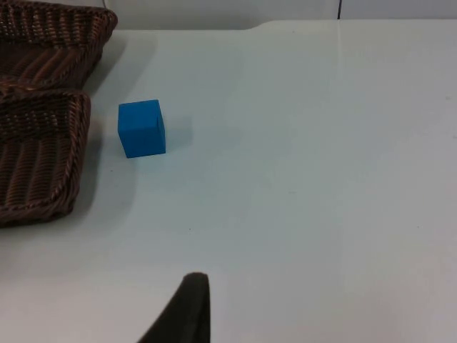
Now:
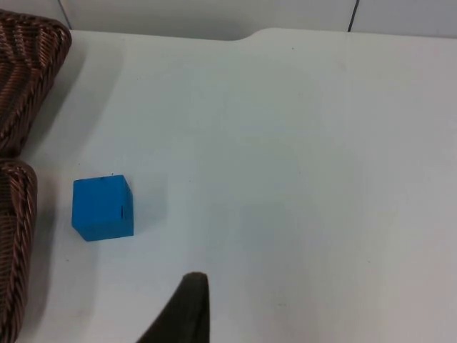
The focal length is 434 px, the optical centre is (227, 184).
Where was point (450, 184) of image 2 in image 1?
[430, 110]
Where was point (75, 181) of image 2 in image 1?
[120, 105]
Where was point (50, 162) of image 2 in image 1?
[97, 110]
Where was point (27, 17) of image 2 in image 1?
[84, 7]
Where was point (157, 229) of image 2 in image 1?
[185, 149]
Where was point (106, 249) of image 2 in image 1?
[143, 162]
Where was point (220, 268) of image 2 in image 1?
[238, 171]
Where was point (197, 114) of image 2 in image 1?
[216, 76]
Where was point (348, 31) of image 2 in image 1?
[338, 19]
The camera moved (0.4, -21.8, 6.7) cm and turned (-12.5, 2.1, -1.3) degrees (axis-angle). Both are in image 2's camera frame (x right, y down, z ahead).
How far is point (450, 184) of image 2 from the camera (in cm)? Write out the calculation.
Match in image 1: (430, 110)
Lens distortion: small
Corrected for the turn = (430, 110) rotated by (12.5, -2.1, 1.3) degrees = (426, 14)
Parallax in y = 14 - 184 = -170 px
Pixels from centre = 14 - 184 = -170 px
Depth = (focal length · move down - pixels from centre · move ahead) / parallax = (434 · (-21.8) - (-170) · 6.7) / (-170) = (-9461.2 - (-1139)) / (-170) = -8322.2 / (-170) = 49.0 cm
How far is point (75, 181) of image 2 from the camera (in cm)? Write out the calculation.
Match in image 1: (120, 105)
Lens distortion: small
Corrected for the turn = (120, 105) rotated by (12.5, -2.1, 1.3) degrees = (98, -3)
Parallax in y = -3 - 181 = -184 px
Pixels from centre = -3 - 184 = -187 px
Depth = (focal length · move down - pixels from centre · move ahead) / parallax = (434 · (-21.8) - (-187) · 6.7) / (-184) = (-9461.2 - (-1252.9)) / (-184) = -8208.3 / (-184) = 44.6 cm
